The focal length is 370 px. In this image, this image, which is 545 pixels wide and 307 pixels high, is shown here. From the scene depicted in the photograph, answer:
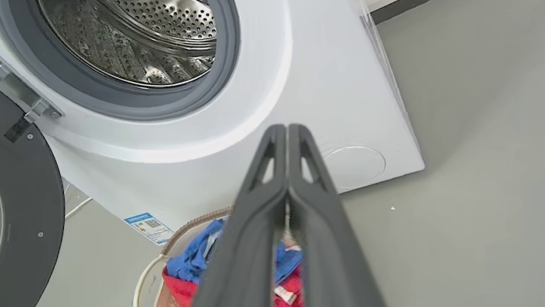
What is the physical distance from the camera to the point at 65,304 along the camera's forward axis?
989 mm

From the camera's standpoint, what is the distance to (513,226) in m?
0.549

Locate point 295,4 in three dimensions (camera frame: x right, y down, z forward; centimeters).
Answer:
(2.7, -18.2, 43.5)

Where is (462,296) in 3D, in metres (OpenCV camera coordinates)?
(0.264, 0.198, 0.530)

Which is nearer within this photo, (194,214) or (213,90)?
(213,90)

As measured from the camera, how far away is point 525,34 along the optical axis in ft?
2.492

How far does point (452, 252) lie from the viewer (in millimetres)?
572

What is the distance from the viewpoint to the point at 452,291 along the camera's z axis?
1.773 ft

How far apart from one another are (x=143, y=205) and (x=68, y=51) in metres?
0.325

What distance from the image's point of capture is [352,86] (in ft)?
1.710

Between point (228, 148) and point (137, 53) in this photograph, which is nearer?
point (228, 148)

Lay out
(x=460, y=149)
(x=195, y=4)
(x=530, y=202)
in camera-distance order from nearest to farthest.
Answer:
1. (x=530, y=202)
2. (x=460, y=149)
3. (x=195, y=4)

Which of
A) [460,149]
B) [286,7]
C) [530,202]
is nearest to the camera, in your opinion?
[286,7]

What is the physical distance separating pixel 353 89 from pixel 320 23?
0.118 meters

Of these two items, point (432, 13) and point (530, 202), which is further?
point (432, 13)

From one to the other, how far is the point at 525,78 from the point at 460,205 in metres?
0.305

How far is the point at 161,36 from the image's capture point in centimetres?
91.6

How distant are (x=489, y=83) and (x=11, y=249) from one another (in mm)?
882

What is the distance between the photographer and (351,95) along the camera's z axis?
534mm

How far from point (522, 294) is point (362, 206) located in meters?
0.281

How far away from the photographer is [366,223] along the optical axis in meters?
0.679

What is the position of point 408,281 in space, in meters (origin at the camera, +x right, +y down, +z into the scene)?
(0.206, 0.193, 0.581)

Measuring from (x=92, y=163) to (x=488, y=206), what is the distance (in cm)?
67.6
